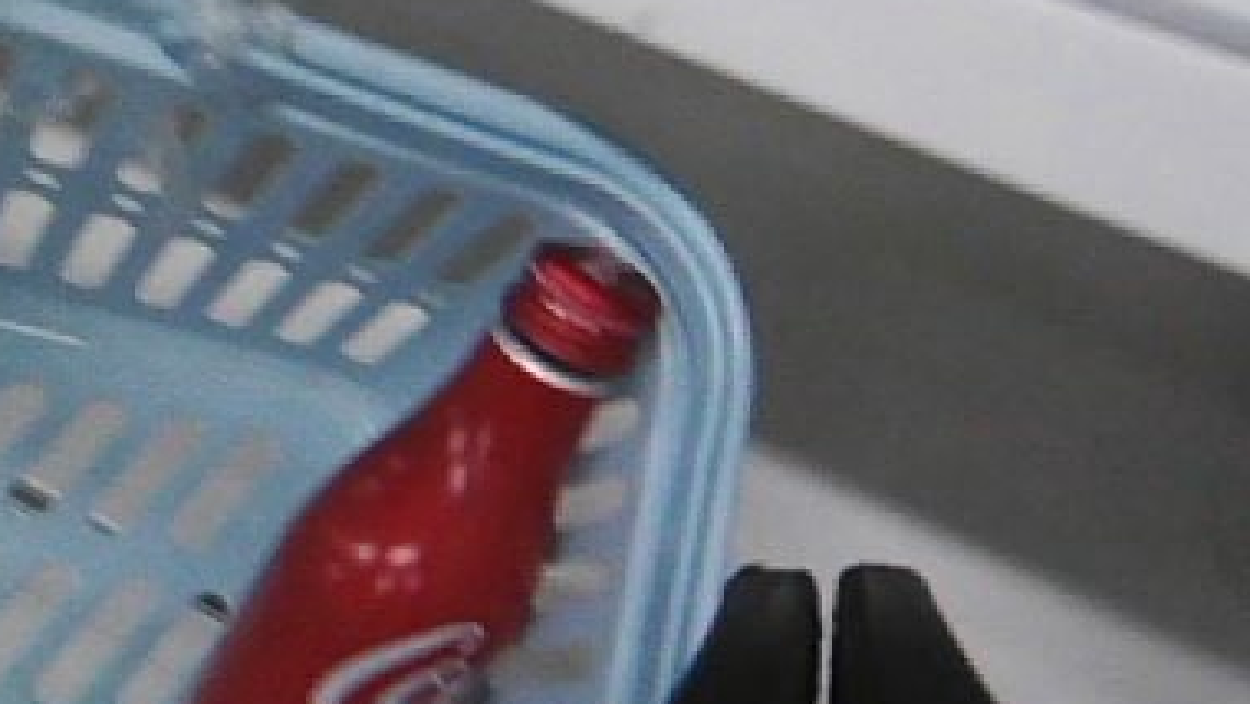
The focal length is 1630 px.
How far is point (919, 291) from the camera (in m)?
0.637
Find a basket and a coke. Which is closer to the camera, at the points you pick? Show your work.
Basket: at (133, 241), depth ≈ 37.6 cm
Coke: at (340, 679), depth ≈ 32.3 cm
Compare the depths: 32.3 < 37.6
Closer to the camera: coke
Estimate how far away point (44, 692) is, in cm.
39.5
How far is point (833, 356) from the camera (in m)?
0.604
